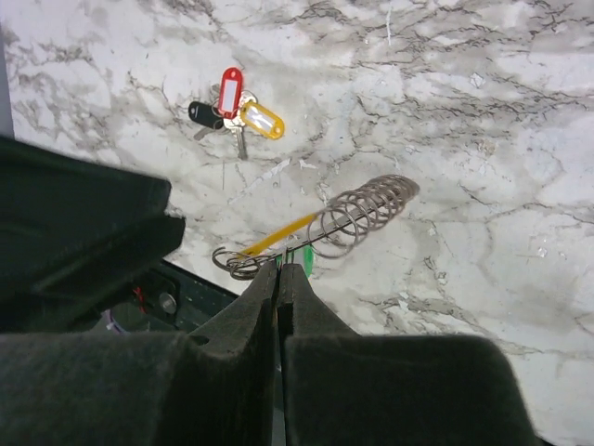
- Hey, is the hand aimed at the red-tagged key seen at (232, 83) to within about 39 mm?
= no
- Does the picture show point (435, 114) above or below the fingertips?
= above
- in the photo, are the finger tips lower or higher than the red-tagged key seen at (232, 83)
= lower
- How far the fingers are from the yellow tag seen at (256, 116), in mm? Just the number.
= 240
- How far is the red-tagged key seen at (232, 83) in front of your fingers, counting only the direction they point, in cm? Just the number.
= 25.3
